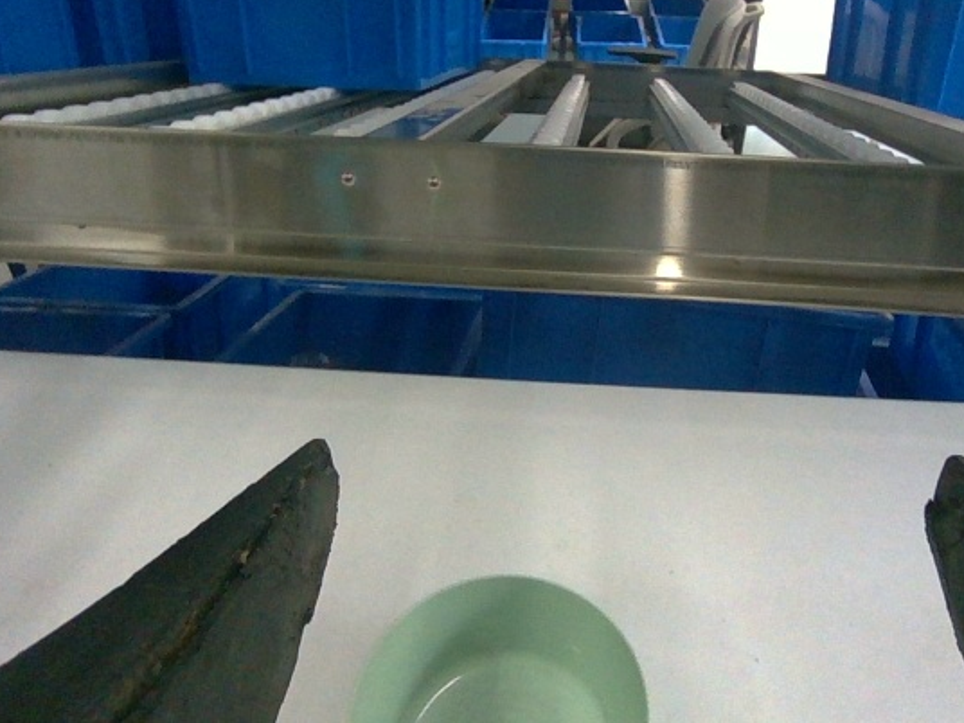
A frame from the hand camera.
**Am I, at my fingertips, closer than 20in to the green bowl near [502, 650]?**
Yes

